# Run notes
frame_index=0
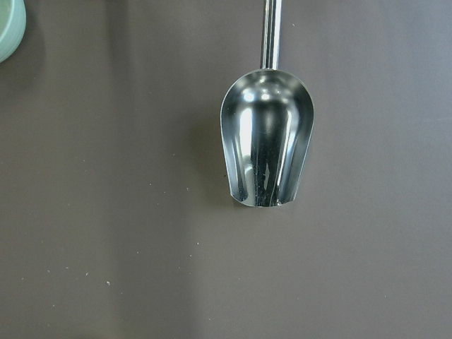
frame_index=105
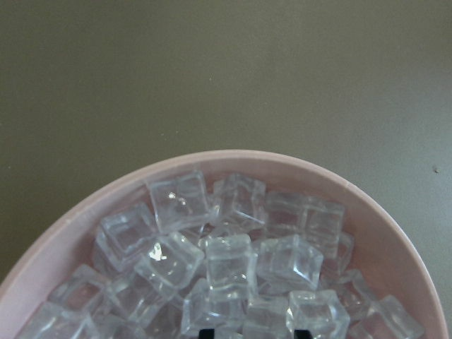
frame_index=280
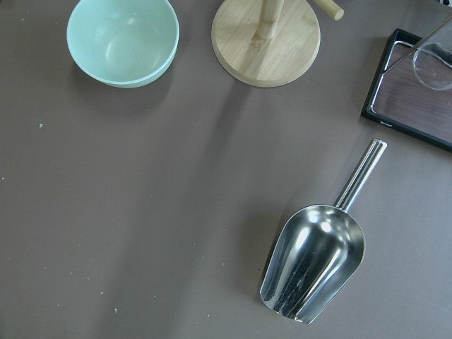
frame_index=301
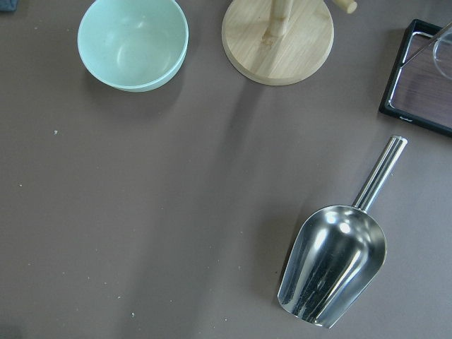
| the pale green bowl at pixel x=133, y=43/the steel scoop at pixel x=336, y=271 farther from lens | the pale green bowl |
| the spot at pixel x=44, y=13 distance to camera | 18.2 in |
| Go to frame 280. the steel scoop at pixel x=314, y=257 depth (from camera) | 15.3 in |
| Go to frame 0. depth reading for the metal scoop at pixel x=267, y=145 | 13.8 in |
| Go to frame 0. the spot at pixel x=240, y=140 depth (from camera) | 13.7 in |
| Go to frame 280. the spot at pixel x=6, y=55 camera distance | 17.5 in |
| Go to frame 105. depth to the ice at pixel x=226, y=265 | 6.3 in |
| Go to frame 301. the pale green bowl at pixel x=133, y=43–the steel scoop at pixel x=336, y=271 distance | 15.1 in |
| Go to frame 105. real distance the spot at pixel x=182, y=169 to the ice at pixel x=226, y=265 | 2.2 in |
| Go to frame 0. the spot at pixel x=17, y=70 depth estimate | 15.2 in |
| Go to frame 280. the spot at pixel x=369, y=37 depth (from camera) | 18.1 in |
